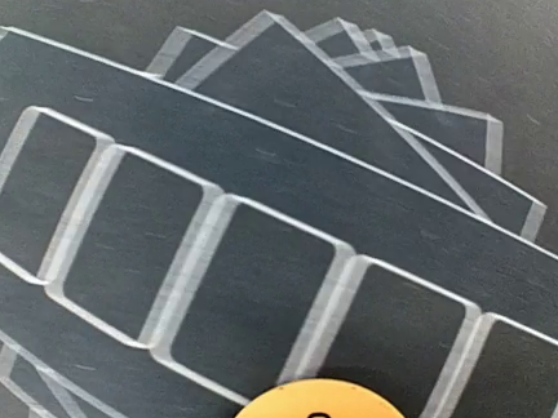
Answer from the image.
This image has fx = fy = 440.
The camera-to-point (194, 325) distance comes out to 4.1 in.
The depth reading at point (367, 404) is 3.6 in.
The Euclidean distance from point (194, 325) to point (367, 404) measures 1.8 in.
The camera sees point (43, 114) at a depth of 4.7 in.
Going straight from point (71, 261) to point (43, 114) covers 1.8 in.
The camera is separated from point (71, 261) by 4.3 in.
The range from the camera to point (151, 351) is 4.1 in.
